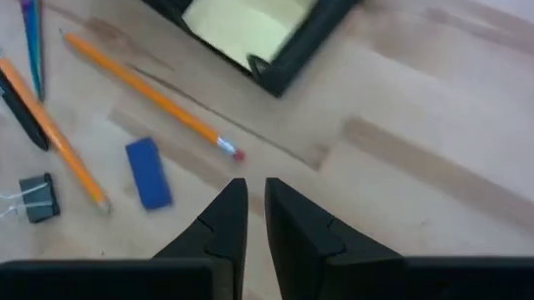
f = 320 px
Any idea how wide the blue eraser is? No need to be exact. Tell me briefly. Maybe 2 cm.
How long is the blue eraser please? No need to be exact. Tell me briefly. Probably 5 cm.
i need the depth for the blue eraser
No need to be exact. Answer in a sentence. It's roughly 22 cm from the lens.
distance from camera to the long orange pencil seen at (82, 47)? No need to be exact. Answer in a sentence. Its depth is about 26 cm.
